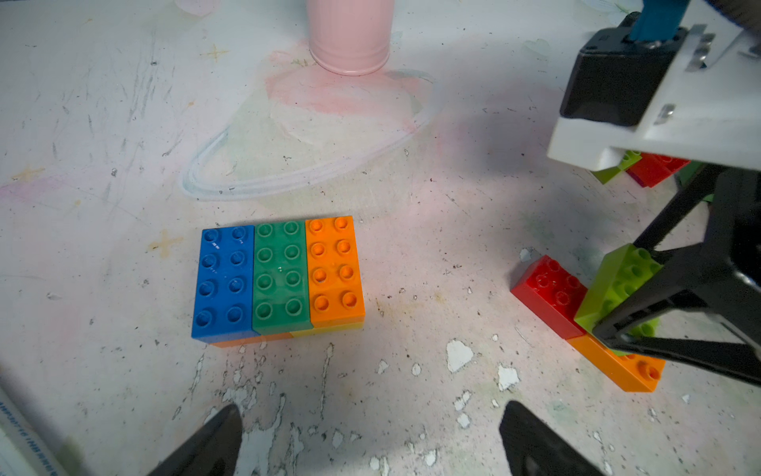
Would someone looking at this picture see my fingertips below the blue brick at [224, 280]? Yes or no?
Yes.

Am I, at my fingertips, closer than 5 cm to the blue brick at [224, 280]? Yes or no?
No.

